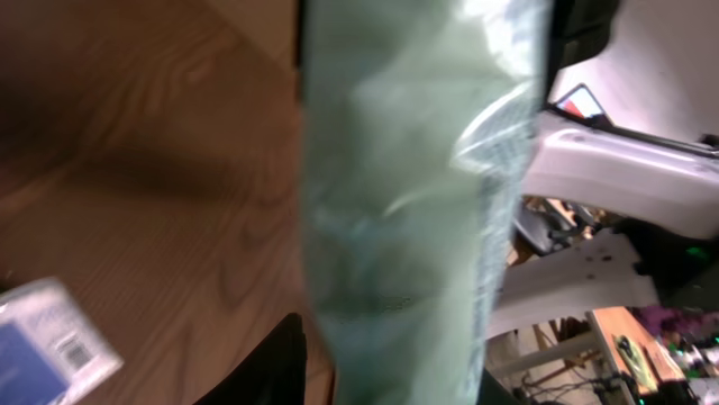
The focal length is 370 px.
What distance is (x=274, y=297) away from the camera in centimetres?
47.3

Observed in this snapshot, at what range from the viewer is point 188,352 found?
36.4 centimetres

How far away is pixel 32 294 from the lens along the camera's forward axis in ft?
0.807

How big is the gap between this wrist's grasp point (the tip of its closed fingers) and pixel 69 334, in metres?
0.258

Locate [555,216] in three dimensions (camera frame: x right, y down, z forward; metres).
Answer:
(1.049, 0.071, 1.970)

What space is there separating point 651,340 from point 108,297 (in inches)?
90.20

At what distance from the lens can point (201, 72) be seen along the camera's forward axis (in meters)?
0.620

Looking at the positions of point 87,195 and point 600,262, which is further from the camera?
point 87,195

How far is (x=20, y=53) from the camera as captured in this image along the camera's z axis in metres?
0.412

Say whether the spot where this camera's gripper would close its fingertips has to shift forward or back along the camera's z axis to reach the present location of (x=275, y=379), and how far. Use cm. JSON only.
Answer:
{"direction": "back", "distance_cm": 3.3}

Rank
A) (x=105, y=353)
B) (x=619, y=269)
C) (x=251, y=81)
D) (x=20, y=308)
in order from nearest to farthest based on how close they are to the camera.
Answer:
(x=20, y=308)
(x=105, y=353)
(x=619, y=269)
(x=251, y=81)

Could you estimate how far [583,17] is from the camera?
19.2 centimetres

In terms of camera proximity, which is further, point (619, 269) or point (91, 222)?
point (91, 222)

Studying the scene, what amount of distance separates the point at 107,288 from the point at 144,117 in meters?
0.244

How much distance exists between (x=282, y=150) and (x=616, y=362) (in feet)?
4.642

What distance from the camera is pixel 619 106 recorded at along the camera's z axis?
3.593 meters

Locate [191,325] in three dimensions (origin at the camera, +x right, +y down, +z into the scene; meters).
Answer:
(-0.179, 0.128, 0.381)

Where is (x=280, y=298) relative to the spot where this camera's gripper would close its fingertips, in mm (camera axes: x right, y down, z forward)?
(-106, 91, 384)

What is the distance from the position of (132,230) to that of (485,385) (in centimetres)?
42.6

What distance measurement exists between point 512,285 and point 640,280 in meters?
0.109

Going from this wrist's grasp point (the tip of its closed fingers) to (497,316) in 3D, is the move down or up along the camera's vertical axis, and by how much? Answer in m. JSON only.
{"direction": "down", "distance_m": 0.085}

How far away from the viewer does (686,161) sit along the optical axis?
0.873 feet

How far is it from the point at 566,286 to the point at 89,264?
0.456 m

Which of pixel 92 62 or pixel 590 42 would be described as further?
pixel 92 62

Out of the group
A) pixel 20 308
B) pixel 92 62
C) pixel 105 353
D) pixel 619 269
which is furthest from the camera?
pixel 92 62

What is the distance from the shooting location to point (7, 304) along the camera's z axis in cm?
23.4

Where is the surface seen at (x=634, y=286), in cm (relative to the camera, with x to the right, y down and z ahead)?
(23.7, 7.2, 31.4)
